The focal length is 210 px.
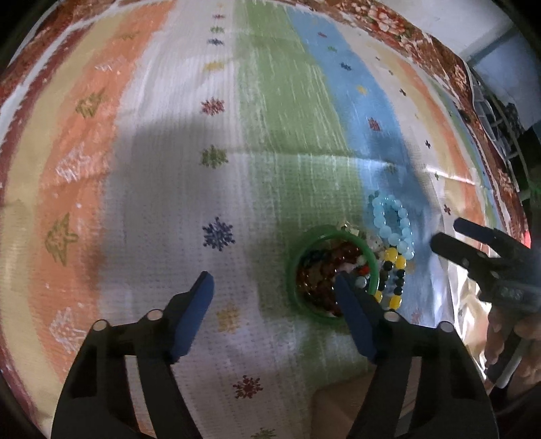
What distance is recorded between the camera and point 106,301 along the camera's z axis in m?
0.099

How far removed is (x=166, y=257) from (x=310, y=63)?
278mm

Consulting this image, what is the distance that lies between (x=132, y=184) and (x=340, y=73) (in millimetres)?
287

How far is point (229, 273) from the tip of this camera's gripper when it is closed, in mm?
31

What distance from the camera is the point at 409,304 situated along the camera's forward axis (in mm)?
180

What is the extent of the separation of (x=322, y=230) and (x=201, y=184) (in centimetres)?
10.0

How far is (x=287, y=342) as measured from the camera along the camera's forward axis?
0.452 ft

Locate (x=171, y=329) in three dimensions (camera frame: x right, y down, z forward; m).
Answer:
(-0.040, 0.041, 0.066)

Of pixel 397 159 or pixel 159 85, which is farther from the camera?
pixel 397 159

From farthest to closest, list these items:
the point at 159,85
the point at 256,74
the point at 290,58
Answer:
the point at 290,58
the point at 256,74
the point at 159,85

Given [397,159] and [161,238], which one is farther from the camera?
[397,159]

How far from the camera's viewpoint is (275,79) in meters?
0.186

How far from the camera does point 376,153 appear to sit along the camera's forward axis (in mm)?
206

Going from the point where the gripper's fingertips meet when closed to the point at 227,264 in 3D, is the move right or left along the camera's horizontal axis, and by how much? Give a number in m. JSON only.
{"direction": "left", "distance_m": 0.031}

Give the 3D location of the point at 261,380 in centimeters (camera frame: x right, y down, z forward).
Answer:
(-1.0, 11.8, 12.3)

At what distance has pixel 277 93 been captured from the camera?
0.595ft

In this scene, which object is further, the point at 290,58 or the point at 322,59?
the point at 322,59

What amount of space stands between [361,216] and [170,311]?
16.9cm

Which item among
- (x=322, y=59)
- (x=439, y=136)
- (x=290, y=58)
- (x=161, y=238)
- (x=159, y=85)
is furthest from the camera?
(x=439, y=136)

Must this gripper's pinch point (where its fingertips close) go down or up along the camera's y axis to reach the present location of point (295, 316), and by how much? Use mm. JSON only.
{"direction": "down", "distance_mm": 35}

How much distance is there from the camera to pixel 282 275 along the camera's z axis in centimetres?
14.8

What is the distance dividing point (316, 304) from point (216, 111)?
0.179m

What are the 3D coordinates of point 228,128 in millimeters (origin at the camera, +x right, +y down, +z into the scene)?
(-38, -79, 157)

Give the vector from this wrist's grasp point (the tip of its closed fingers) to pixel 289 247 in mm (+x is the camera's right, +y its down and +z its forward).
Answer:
(12, -17, 23)

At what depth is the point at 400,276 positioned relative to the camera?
7.09 inches

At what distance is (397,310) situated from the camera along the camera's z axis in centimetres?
17.4

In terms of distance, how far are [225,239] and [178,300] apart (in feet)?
0.206
